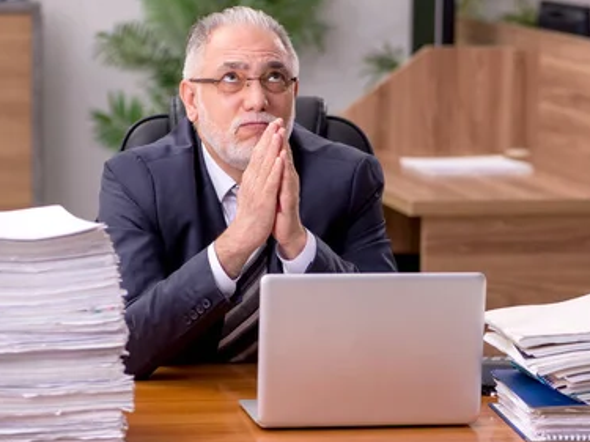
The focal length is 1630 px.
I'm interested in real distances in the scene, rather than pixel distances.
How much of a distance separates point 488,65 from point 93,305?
351 centimetres

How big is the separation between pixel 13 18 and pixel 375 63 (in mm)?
1674

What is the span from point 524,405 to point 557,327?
0.15 metres

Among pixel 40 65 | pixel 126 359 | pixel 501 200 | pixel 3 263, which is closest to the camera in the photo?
pixel 3 263

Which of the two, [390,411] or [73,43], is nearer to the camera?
[390,411]

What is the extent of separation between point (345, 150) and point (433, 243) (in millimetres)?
1465

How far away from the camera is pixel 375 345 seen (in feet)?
7.29

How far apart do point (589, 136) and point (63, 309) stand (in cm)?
310

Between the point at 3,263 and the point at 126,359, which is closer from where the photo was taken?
the point at 3,263

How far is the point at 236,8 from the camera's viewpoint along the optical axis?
2.92 m

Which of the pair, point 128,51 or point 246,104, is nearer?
point 246,104

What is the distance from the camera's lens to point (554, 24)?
588 cm

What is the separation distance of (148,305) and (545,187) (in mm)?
2340

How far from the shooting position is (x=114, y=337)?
2.15 m

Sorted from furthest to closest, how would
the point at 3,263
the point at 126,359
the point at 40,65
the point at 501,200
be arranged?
the point at 40,65 → the point at 501,200 → the point at 126,359 → the point at 3,263

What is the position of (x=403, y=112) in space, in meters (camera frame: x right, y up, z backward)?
(0.36, 0.36, -5.46)

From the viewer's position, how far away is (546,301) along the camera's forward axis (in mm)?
4489

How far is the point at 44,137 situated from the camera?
23.2 feet

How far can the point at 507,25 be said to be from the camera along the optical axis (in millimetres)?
5823

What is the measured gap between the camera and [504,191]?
4642mm

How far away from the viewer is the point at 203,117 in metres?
2.89

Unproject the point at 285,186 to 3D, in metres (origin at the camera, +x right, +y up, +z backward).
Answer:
(-0.01, 0.06, -2.59)

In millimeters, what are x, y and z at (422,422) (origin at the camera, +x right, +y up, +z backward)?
(180, -285, -2300)
